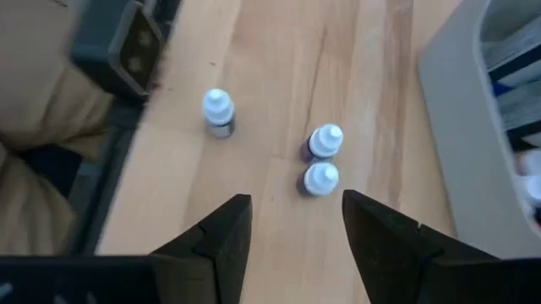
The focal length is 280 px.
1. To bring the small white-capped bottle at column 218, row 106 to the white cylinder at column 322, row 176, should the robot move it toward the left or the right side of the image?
right
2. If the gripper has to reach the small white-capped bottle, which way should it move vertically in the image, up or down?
up
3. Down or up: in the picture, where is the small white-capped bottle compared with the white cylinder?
up
